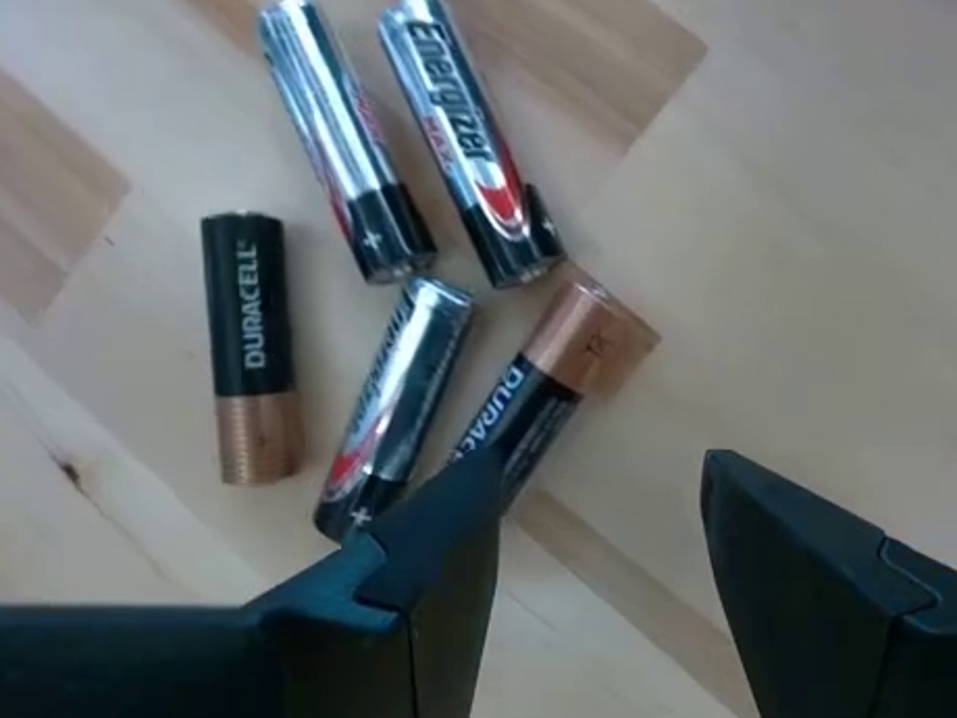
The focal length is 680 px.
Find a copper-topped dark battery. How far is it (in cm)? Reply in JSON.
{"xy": [593, 338], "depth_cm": 11.5}
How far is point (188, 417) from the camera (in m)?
0.135
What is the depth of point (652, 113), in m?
0.119
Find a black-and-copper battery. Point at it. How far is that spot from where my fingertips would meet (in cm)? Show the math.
Where the fingertips would meet: at (610, 483), depth ≈ 11.0 cm
Black-and-copper battery: at (261, 440), depth ≈ 12.4 cm
Ahead = object depth − fingertip depth = 12.4 − 11.0 = 1.4 cm
Right of the fingertips ≈ -6.3 cm
Down from the fingertips ≈ -0.5 cm
Distance = √(ahead² + right² + down²) = √(1.4² + (-6.3)² + (-0.5)²) = 6.5 cm
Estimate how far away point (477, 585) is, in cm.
8.3
